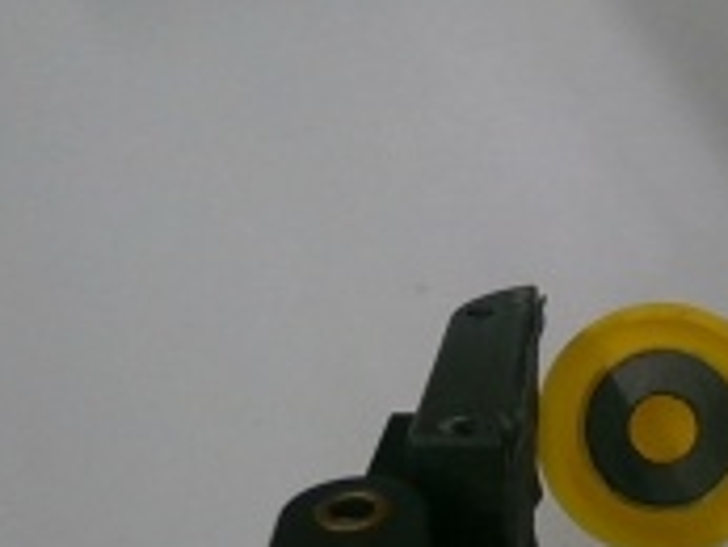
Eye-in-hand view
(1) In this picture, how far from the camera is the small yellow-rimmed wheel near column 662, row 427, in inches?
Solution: 3.3
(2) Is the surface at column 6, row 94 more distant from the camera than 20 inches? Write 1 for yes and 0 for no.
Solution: 0
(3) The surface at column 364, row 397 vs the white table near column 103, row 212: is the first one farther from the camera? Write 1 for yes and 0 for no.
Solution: 0
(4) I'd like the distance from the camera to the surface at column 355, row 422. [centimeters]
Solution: 17.7
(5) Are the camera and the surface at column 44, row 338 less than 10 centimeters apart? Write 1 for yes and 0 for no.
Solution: 0
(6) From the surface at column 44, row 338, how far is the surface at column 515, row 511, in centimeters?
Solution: 15.4
